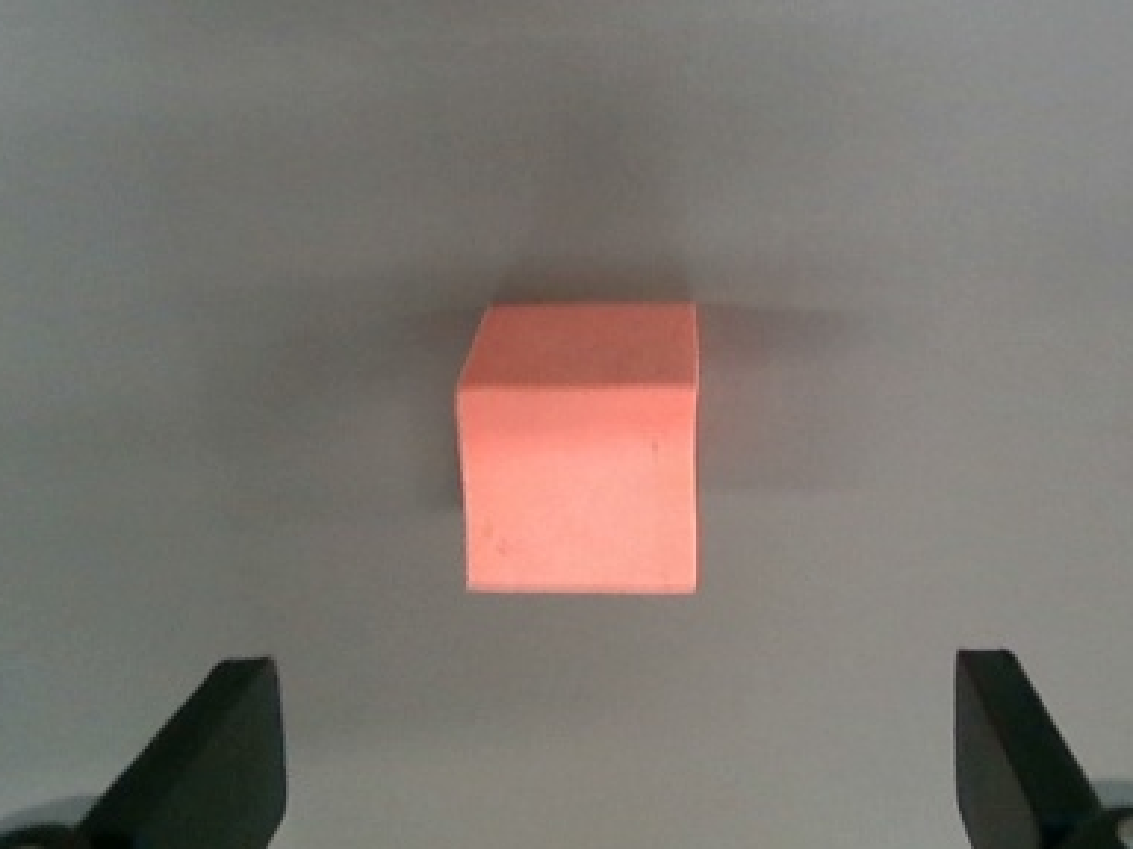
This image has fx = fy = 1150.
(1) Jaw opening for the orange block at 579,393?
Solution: 5.8cm.
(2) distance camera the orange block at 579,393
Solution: 28.1cm.
